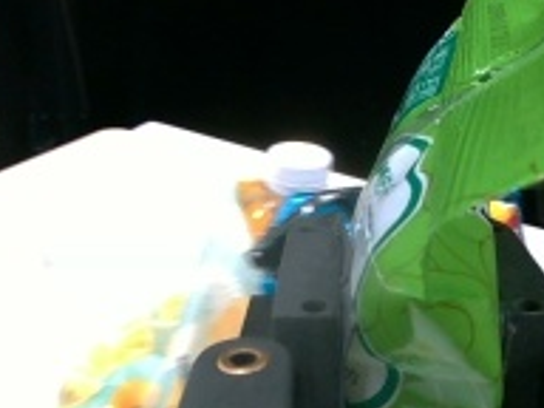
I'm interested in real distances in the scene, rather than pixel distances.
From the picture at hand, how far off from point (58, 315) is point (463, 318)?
1.326 ft

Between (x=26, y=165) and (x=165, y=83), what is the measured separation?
0.967 metres

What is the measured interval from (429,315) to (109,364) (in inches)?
10.89

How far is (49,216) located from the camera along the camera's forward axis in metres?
0.553

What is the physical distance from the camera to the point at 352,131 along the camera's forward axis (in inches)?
55.45

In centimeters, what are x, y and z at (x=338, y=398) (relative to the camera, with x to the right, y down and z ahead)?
(0.9, 2.5, 7.8)

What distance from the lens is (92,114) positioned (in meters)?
1.685

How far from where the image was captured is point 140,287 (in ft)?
1.550

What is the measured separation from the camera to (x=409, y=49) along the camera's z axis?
1280 mm

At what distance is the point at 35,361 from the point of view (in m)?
0.397

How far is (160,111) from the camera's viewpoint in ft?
5.408

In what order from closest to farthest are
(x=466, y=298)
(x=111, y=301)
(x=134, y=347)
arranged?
(x=466, y=298)
(x=134, y=347)
(x=111, y=301)

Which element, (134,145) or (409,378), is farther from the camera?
(134,145)

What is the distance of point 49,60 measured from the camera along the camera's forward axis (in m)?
1.540

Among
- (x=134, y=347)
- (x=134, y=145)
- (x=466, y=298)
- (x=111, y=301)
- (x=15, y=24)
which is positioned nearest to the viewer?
(x=466, y=298)

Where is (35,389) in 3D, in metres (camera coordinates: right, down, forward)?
(-0.138, 0.110, 0.375)

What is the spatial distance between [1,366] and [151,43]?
130.2 centimetres

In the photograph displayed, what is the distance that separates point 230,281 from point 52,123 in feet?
4.865

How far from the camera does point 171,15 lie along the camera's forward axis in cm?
152.8

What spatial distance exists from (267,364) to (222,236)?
22.0 centimetres

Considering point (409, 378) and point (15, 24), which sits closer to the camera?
point (409, 378)

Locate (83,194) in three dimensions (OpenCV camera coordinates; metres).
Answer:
(-0.171, -0.008, 0.589)

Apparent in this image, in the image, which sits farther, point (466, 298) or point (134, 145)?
point (134, 145)
